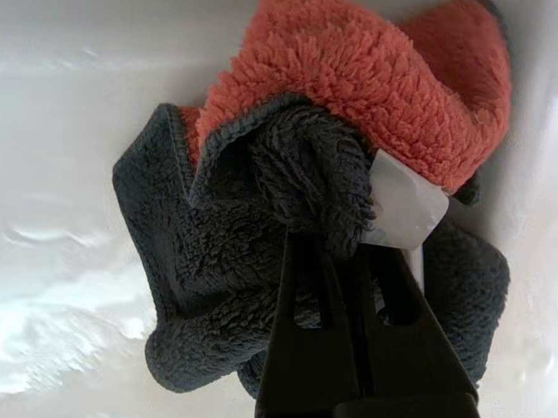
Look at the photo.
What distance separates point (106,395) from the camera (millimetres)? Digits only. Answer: 246
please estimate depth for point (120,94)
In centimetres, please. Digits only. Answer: 19.8
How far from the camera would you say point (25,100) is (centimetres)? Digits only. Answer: 19.9
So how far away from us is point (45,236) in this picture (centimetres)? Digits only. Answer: 21.9
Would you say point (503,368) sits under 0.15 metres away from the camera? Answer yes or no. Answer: no
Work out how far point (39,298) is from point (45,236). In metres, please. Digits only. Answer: 0.036
